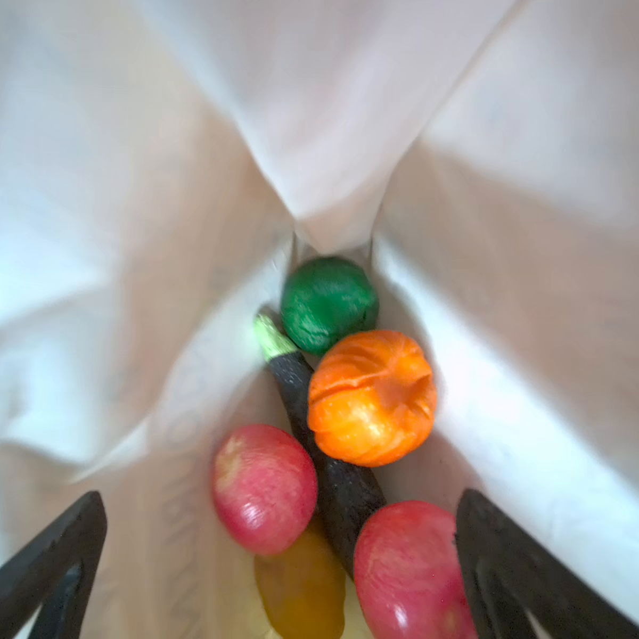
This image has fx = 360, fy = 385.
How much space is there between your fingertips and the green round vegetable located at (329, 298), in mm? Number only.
156
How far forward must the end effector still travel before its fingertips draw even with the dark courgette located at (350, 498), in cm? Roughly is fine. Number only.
8
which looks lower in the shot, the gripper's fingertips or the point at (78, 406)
the gripper's fingertips
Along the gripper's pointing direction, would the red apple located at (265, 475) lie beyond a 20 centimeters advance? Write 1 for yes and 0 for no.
0
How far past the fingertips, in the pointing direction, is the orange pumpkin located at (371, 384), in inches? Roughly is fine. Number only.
3
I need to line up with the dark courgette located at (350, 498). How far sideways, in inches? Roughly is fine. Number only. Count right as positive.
2
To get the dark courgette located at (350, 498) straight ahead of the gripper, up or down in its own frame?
down
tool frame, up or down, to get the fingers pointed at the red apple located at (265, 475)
down
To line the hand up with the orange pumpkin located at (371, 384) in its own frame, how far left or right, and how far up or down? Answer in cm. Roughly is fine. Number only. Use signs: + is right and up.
(5, -3)
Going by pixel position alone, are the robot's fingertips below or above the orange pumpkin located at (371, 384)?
below
